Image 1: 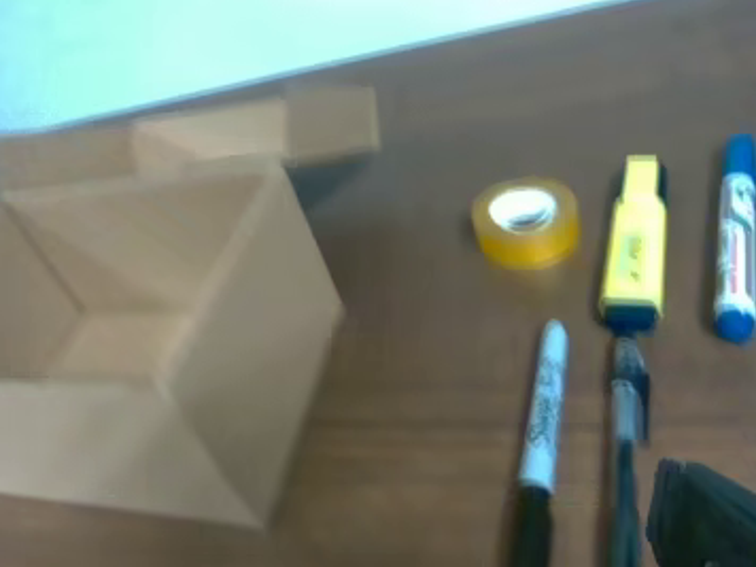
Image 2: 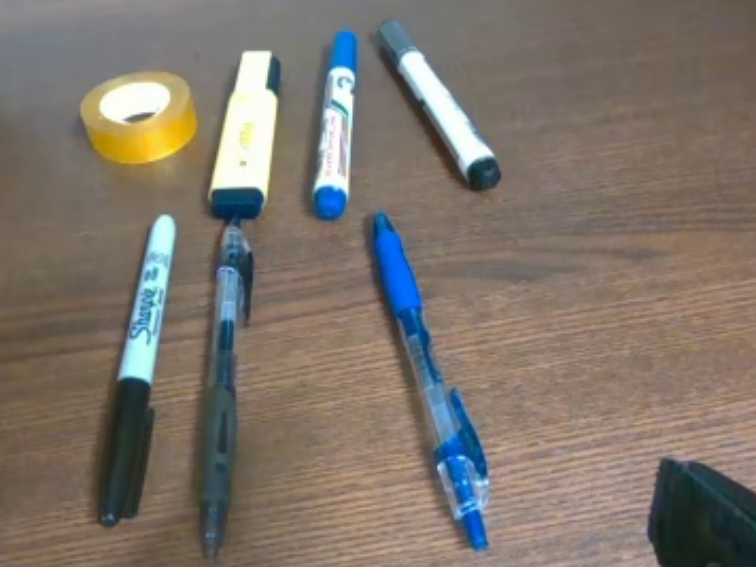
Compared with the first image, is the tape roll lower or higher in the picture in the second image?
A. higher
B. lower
A.
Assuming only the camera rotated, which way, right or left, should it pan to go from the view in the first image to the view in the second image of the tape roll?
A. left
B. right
B.
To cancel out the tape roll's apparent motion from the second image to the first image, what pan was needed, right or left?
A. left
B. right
B.
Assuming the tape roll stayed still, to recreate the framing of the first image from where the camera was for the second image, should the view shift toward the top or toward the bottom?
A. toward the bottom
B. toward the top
B.
